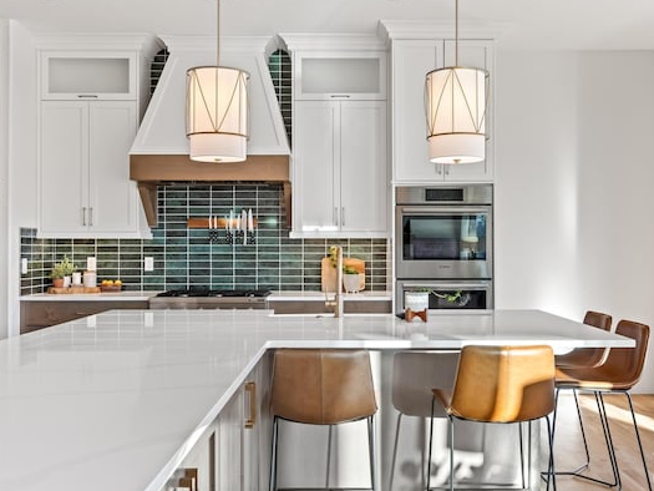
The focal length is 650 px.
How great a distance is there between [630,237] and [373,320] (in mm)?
3355

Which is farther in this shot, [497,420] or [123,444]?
[497,420]

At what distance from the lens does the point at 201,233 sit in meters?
5.44

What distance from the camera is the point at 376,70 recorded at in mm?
5120

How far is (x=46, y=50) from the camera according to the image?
5.09m

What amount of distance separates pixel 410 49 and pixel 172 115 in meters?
1.86

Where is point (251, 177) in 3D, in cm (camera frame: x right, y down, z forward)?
(-58, -52, 494)

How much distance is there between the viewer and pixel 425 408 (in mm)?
2789

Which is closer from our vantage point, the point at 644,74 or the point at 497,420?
the point at 497,420

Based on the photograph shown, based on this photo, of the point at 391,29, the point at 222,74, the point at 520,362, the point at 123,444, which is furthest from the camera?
the point at 391,29

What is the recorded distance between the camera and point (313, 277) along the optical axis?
213 inches

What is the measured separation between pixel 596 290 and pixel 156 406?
4863mm

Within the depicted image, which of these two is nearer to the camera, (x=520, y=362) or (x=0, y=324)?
(x=520, y=362)

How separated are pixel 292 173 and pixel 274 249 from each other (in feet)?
2.38

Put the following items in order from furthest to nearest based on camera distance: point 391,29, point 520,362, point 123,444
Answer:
point 391,29 → point 520,362 → point 123,444

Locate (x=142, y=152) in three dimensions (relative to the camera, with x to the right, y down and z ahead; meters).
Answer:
(-1.39, -0.70, 4.94)

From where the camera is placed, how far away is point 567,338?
253 cm

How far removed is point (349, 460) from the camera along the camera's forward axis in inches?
110

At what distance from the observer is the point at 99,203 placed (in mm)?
5103

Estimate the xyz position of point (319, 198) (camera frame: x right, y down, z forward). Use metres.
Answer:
(-0.06, -0.36, 5.05)

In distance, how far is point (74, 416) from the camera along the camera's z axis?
1275 millimetres

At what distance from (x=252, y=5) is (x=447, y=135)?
7.64 ft

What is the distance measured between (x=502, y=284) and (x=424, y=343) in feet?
10.5
